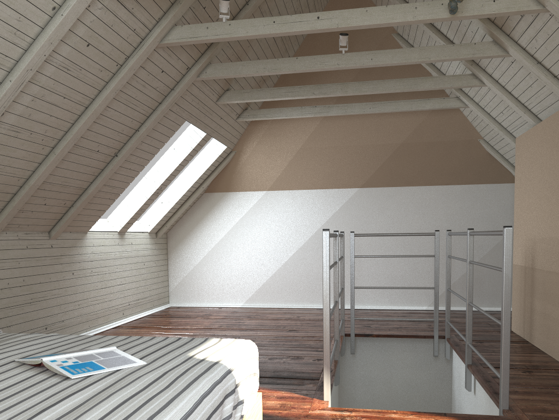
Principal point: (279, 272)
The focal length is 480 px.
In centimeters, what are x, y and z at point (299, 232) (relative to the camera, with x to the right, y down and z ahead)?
(22, -44, 527)

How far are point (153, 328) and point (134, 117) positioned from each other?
1.86m

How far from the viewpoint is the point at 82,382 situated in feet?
3.62

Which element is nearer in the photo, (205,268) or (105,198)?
(105,198)

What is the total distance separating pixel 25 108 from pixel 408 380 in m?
3.45

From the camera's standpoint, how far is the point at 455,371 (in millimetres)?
3590

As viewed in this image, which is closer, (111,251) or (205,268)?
(111,251)

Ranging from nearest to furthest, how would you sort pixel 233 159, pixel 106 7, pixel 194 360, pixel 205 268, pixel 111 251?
pixel 194 360, pixel 106 7, pixel 111 251, pixel 233 159, pixel 205 268

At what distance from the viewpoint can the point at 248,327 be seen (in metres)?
4.20

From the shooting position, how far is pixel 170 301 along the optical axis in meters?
5.60

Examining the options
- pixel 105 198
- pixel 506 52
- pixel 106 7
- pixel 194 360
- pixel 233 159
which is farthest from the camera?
pixel 233 159

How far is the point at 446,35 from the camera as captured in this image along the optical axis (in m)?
3.44

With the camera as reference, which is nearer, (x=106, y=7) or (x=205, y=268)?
(x=106, y=7)

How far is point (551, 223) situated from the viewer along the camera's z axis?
3.08 m

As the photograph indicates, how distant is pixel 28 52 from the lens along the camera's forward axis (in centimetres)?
210

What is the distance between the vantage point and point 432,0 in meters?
3.19

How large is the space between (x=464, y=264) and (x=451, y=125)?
55.4 inches

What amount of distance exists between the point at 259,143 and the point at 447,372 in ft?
9.37

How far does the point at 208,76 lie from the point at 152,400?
2771 mm

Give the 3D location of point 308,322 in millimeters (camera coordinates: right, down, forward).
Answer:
(264, 459, 4425)

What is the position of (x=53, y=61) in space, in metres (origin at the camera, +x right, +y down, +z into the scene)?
(-1.07, -0.99, 2.26)

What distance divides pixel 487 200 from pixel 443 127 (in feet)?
3.02

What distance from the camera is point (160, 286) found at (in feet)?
17.6
